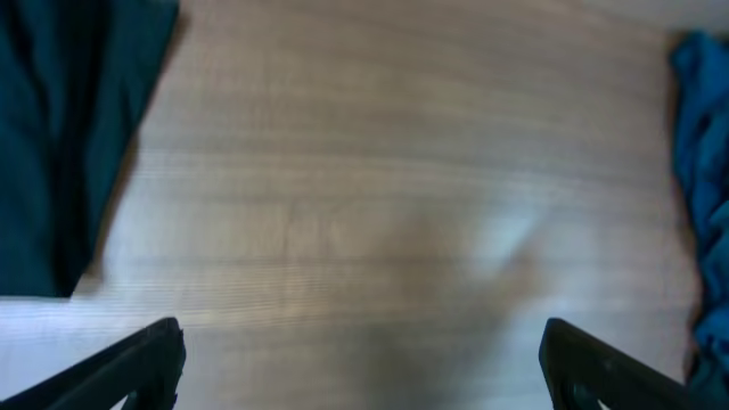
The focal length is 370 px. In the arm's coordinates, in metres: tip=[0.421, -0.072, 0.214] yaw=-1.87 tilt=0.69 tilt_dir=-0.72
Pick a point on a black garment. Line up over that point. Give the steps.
Black garment: pixel (82, 46)
Where the gripper would land: (277, 287)
Gap right in the picture ~ -0.146 m
Gap up in the picture ~ 0.171 m
Picture right, in the arm's axes = (cos(yaw), sin(yaw)) = (cos(-1.87), sin(-1.87)) = (-0.295, -0.956)
Picture up, in the arm's axes = (-sin(yaw), cos(yaw)) = (0.956, -0.295)
Move = gap right * picture right + gap up * picture up = -0.146 * (-0.295, -0.956) + 0.171 * (0.956, -0.295) = (0.207, 0.089) m
Target = tip + move = (0.421, -0.072) + (0.207, 0.089) = (0.628, 0.017) m
Length of the move = sqrt(0.207**2 + 0.089**2) = 0.225 m
Lined up before moving (within 0.02 m)? 0.225 >= 0.02, so no
